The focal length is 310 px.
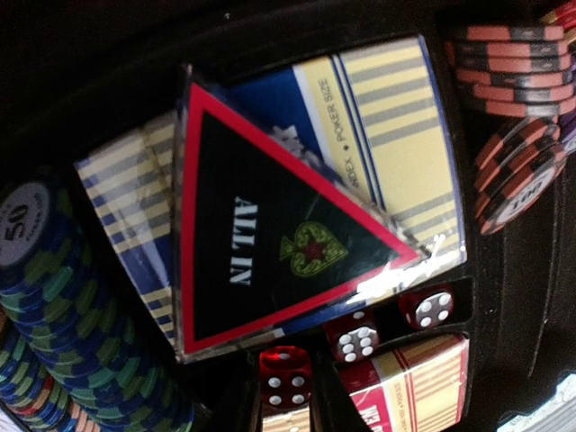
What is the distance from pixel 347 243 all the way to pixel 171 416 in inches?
3.17

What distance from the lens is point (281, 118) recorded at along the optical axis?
0.065m

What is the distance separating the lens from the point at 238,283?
63 millimetres

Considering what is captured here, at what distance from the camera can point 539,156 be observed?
2.42 inches

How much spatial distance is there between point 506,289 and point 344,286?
9.8 cm

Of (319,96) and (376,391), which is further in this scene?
(376,391)

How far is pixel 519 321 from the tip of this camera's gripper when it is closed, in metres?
0.111

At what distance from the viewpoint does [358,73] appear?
0.207 ft

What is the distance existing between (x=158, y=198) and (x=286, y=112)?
0.114 feet

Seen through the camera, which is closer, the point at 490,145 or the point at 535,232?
the point at 490,145

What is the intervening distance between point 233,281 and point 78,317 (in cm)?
4.5

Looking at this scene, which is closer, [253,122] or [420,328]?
[253,122]

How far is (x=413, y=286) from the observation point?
0.083 metres

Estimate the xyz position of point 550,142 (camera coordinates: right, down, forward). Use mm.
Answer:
(74, -19, 62)

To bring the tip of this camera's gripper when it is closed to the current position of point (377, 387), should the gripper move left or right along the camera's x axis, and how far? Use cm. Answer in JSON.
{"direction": "right", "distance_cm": 3.1}

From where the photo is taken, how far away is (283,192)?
0.059 meters

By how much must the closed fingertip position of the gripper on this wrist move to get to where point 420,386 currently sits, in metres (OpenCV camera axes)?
(0.050, 0.013, 0.000)

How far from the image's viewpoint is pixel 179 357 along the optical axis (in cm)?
6.8

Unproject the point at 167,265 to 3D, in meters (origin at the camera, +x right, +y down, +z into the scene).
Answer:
(-0.029, 0.013, 0.071)

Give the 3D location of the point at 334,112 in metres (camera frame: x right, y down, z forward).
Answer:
(0.011, -0.022, 0.065)

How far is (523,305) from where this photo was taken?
10.5 centimetres

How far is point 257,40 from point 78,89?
0.036m

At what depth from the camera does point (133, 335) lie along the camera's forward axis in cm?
7.7

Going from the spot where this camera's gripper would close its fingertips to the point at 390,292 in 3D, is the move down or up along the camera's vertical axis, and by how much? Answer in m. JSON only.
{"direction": "up", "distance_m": 0.029}

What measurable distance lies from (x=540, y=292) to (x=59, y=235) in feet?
0.563
